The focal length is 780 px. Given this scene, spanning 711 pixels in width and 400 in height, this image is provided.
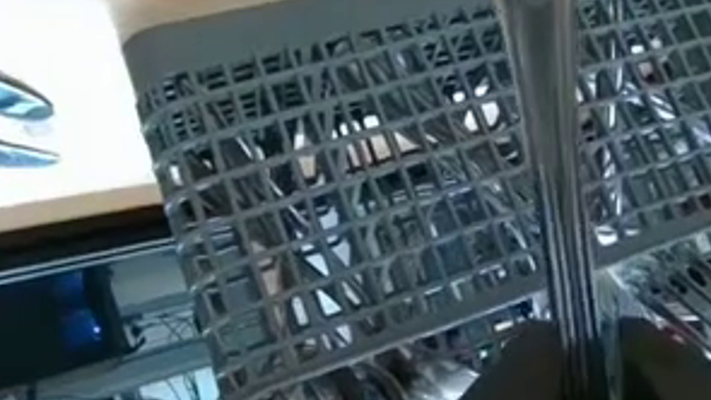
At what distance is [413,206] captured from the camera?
0.278 m

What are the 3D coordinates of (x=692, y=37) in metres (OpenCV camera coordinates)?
(0.144, -0.070, 0.316)

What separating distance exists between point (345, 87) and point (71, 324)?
259.8 centimetres

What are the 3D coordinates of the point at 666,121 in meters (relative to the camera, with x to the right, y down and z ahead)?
(0.125, -0.032, 0.298)

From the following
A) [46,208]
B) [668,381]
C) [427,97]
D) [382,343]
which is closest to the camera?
[668,381]

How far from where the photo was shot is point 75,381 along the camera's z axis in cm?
269.8

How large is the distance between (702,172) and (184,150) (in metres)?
0.194

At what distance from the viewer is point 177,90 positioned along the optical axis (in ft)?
0.937

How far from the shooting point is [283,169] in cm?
27.9

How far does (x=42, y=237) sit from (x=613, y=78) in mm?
297

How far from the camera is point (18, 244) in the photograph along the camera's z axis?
425 mm

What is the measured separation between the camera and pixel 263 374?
25.5 cm

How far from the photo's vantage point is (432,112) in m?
0.291

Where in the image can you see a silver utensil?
(538, 87)

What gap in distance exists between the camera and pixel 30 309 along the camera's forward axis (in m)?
2.671

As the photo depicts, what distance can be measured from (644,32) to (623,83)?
0.094ft

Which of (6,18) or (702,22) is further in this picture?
(702,22)
